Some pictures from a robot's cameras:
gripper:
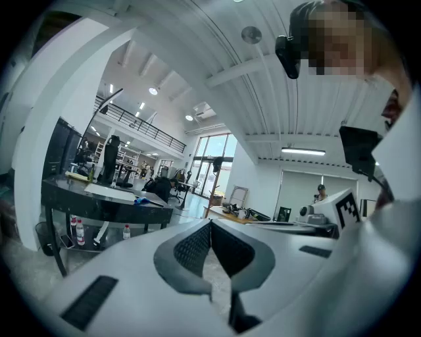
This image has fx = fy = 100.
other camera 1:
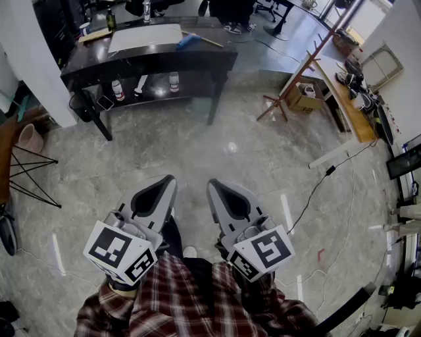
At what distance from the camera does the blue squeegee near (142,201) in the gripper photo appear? approximately 0.73 m
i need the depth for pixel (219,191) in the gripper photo approximately 5.35 m
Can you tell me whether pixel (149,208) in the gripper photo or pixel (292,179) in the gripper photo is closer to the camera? pixel (149,208) in the gripper photo
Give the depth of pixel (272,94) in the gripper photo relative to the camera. approximately 1.35 m
